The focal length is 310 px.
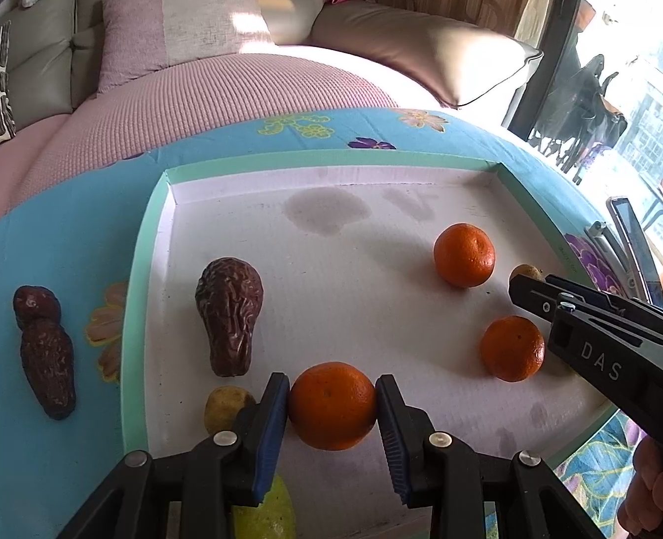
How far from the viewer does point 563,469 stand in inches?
4.29

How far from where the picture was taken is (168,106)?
0.330 m

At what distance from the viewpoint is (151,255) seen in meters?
0.151

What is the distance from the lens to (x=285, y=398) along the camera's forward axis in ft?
0.336

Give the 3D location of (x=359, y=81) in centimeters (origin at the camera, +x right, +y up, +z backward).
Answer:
(4.5, 31.0, -43.0)

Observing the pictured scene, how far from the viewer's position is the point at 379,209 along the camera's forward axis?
218 mm

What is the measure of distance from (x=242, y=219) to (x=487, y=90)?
21.09 inches

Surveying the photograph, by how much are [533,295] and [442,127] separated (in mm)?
296

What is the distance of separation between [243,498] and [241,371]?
0.068 m

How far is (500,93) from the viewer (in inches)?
18.47

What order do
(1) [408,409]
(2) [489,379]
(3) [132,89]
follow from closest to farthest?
(1) [408,409] → (2) [489,379] → (3) [132,89]

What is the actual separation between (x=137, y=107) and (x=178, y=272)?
352mm

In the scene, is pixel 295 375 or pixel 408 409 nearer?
pixel 408 409

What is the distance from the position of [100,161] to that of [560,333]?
1.433 feet

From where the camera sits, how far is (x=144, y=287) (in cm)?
13.6

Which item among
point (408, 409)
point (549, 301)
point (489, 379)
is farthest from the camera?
point (489, 379)

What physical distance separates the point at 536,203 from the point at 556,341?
0.181m

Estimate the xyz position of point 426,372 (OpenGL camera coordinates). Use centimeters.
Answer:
(4.9, -5.2, -14.4)

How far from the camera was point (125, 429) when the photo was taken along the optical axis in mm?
84

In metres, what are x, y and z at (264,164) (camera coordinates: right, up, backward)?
(-0.047, 0.075, -0.204)

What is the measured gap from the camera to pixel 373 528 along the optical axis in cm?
9.5

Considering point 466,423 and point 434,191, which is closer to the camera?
point 466,423

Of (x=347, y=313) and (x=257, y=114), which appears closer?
(x=347, y=313)
